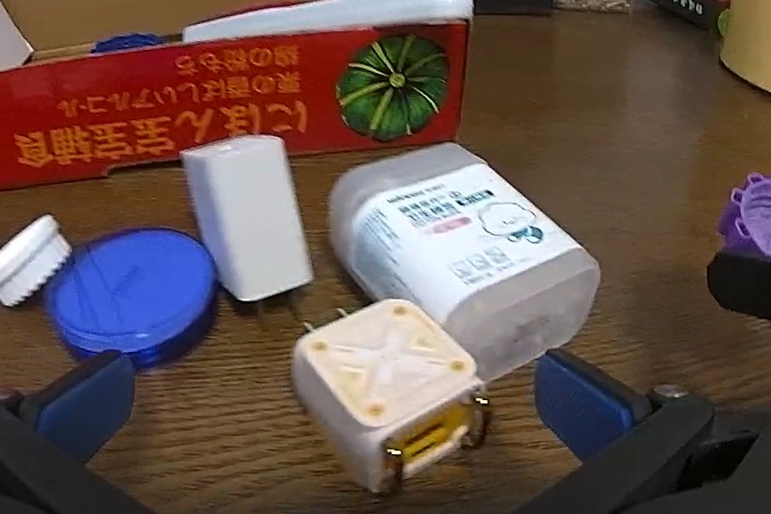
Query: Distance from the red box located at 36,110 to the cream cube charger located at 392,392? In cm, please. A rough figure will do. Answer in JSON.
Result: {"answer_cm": 23}
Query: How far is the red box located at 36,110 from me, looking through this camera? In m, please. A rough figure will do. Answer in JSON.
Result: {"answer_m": 0.29}
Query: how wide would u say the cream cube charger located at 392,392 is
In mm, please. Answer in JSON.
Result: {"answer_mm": 46}
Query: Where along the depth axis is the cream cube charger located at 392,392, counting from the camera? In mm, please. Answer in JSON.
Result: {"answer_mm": 161}
